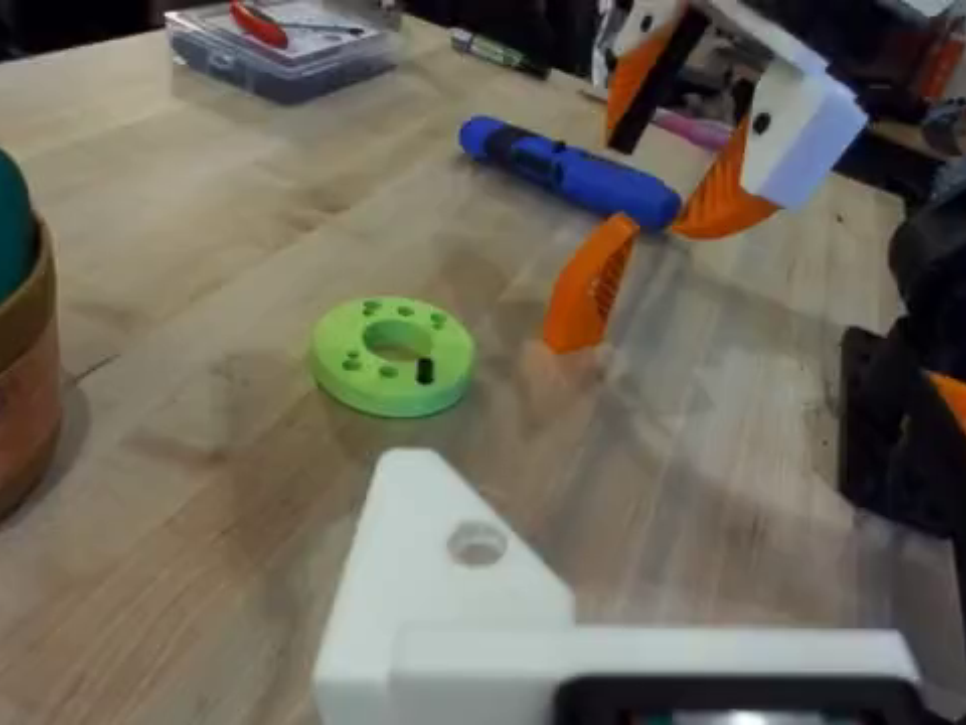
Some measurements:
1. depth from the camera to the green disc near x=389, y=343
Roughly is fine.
0.43 meters, roughly.
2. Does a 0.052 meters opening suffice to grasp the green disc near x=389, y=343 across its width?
nope
